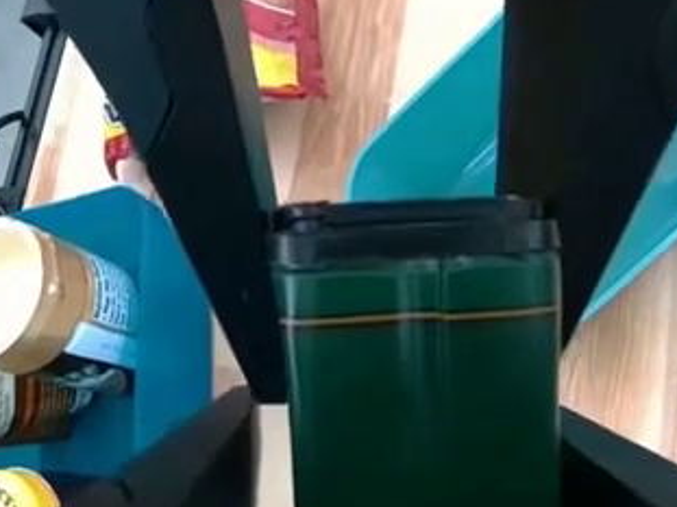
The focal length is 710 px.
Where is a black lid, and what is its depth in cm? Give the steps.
Position in the image: (462, 227)
Opposite edges: (273, 235), (554, 225)
Size in pixels = sqrt((554 - 273)^2 + (235 - 225)^2) = 281 px
Physical size ≈ 2.8 cm
Depth = focal length * physical size / size in pixels = 710 * 2.8 / 281 = 7.1 cm
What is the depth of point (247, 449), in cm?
9.0
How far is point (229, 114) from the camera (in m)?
0.071
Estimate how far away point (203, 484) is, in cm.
7.3
